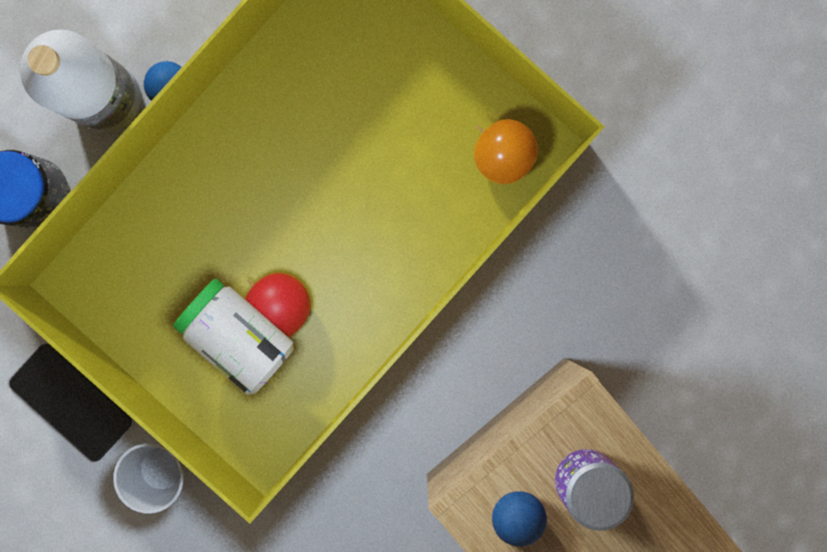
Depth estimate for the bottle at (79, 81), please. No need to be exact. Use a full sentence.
The z-distance from the camera to the bottle at (79, 81) is 1.6 m.
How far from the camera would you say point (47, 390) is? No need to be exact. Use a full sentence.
Point (47, 390) is at a depth of 1.8 m.
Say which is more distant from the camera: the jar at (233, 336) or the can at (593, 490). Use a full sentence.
In this photo, of the jar at (233, 336) and the can at (593, 490), the more distant one is the jar.
